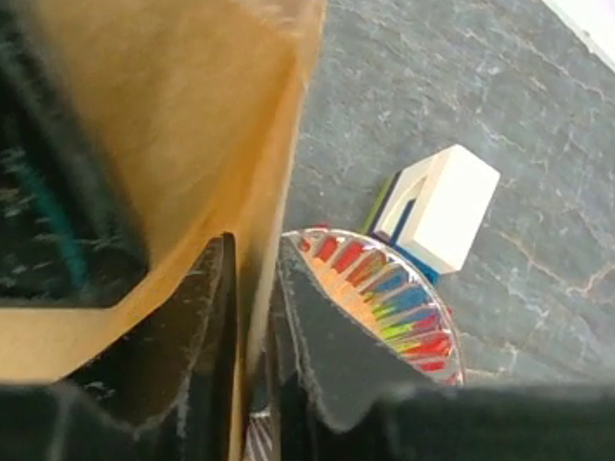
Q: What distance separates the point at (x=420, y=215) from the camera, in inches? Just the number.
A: 15.9
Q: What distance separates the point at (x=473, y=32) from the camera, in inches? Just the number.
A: 21.3
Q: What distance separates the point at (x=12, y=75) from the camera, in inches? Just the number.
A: 2.7
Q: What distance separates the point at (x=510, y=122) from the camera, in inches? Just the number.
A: 21.3
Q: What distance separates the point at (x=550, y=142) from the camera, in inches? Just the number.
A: 21.7
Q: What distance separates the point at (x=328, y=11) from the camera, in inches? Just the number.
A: 19.4
